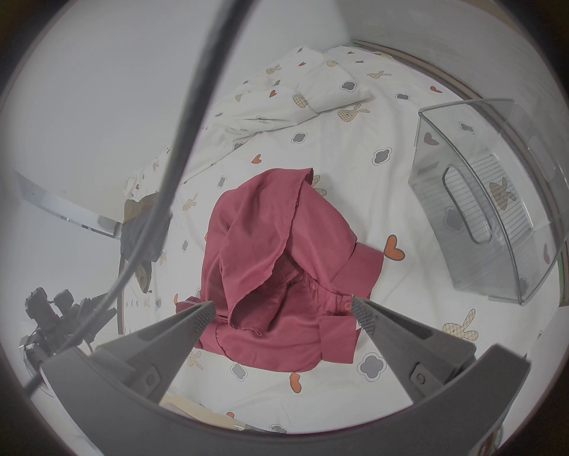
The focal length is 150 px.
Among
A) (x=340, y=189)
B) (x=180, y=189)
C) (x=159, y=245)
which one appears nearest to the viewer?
(x=340, y=189)

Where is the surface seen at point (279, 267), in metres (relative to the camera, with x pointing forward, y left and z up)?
(0.245, 0.007, -0.063)

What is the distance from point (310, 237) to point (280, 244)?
4.8 centimetres

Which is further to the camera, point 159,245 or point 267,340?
point 159,245

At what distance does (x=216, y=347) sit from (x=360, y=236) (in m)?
0.331

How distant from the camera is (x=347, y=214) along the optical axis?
0.884ft

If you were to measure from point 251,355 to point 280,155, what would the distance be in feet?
1.485

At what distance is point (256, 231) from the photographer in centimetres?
22.3

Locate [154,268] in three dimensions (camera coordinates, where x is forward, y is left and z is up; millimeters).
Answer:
(540, 569, -176)

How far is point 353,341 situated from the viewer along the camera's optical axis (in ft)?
0.531

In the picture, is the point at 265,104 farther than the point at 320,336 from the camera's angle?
Yes

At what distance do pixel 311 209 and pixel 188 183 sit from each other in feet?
2.112

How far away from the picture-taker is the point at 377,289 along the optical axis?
8.17 inches

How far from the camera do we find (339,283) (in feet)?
0.600

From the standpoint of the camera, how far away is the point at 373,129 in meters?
0.293

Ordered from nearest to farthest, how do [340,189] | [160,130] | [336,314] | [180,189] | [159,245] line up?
[336,314], [340,189], [159,245], [180,189], [160,130]

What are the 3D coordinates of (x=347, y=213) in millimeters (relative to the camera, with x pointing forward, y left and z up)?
(270, -116, 27)

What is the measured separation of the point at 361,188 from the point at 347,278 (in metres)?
0.178

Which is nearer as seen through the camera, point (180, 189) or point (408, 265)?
point (408, 265)

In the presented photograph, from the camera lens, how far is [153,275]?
20.95 inches

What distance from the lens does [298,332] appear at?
0.191m

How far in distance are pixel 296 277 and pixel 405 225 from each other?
0.674ft

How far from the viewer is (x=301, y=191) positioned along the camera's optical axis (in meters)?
0.217
